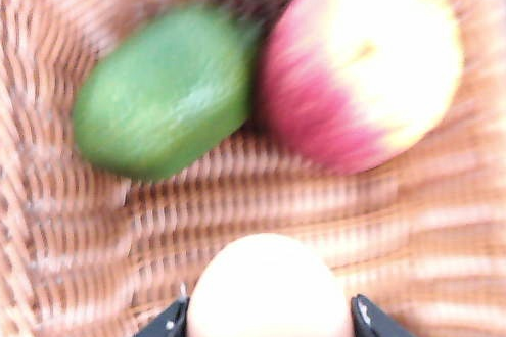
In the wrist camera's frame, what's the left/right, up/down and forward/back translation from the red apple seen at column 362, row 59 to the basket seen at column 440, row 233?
right: 4.2 centimetres; down: 6.3 centimetres; forward: 4.4 centimetres
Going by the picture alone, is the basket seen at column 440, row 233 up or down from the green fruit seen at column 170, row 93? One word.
down
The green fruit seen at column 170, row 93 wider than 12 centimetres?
no
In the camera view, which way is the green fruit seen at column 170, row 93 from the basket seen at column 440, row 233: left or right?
left
